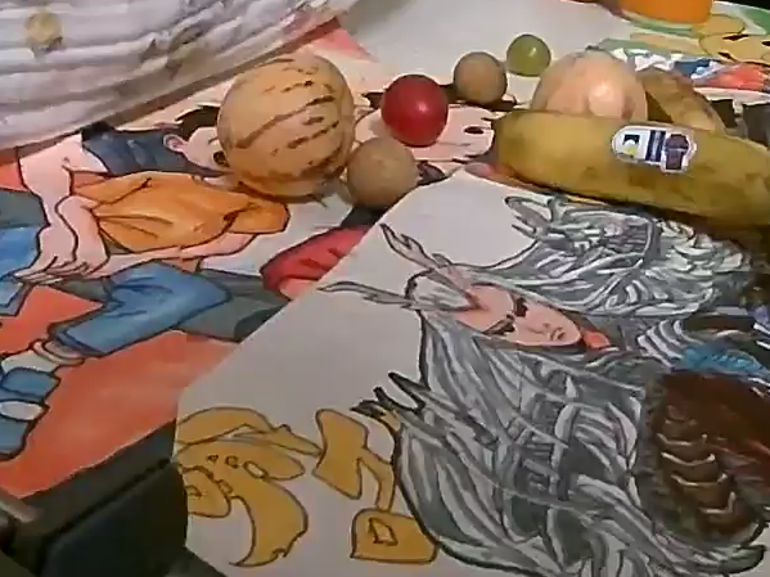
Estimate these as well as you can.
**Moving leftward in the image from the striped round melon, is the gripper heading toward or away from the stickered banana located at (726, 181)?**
away from

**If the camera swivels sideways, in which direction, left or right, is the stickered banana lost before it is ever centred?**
left

